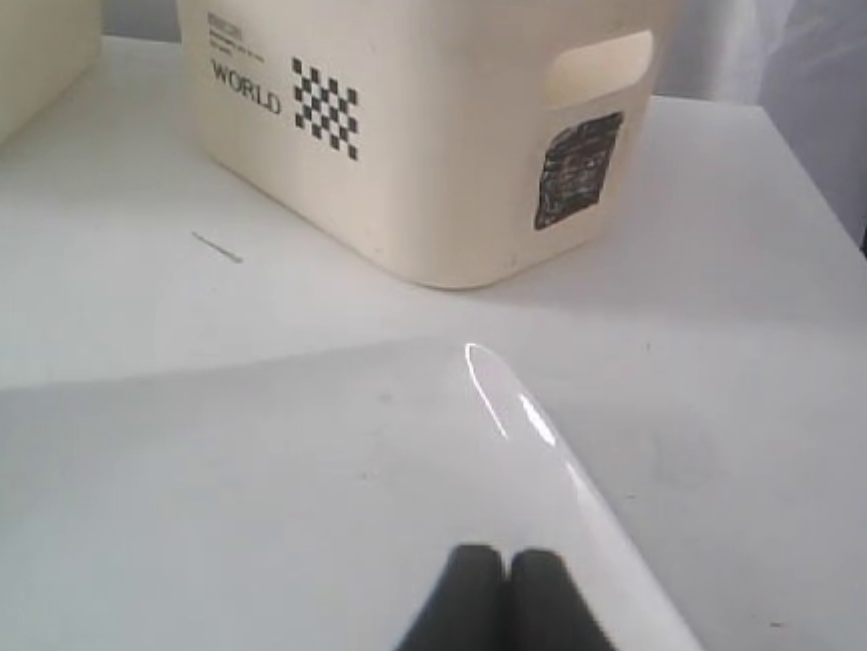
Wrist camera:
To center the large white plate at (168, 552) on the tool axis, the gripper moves 107 mm to the left and 103 mm down.
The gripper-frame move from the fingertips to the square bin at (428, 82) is 26 mm to the left, 35 mm up and 304 mm forward.
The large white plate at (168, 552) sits 234 mm from the gripper's fingertips.
